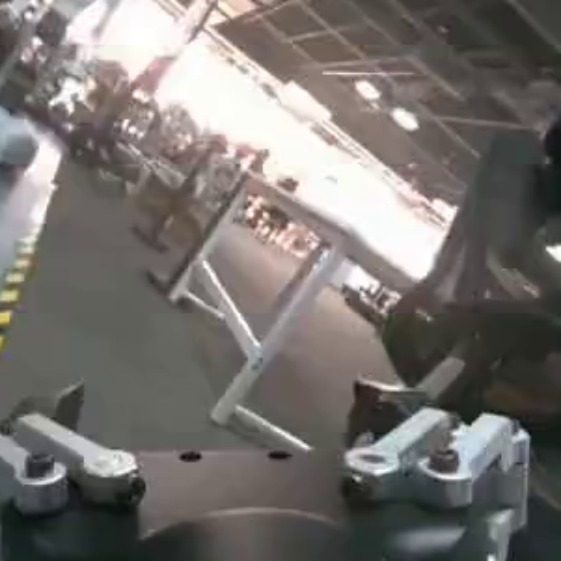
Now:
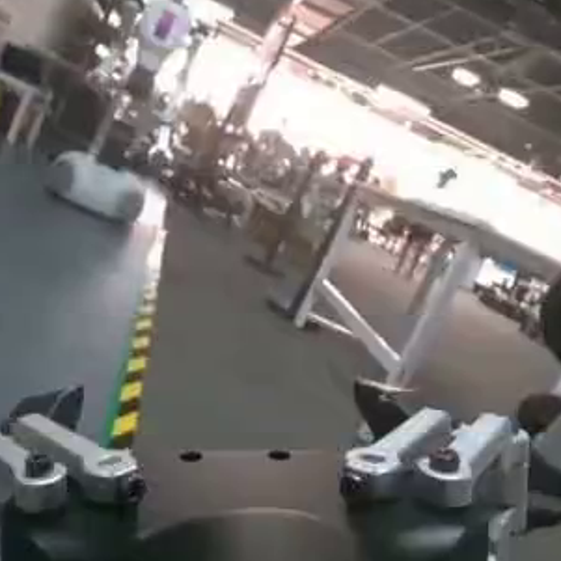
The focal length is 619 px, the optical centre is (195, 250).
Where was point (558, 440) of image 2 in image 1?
hidden
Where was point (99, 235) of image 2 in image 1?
out of view
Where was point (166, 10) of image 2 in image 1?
out of view
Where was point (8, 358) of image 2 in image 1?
out of view
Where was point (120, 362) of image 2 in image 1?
out of view
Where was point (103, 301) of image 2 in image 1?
out of view
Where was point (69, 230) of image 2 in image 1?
out of view
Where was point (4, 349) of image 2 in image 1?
out of view
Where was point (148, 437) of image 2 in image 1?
out of view
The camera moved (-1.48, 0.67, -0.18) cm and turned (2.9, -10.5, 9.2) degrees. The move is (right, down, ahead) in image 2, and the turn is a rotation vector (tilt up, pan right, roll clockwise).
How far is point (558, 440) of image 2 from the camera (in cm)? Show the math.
Match in image 1: hidden, so can't triangulate
Estimated depth ≈ 71.9 cm
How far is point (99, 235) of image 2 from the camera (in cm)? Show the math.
Match in image 1: out of view, so can't triangulate
Estimated depth ≈ 334.1 cm
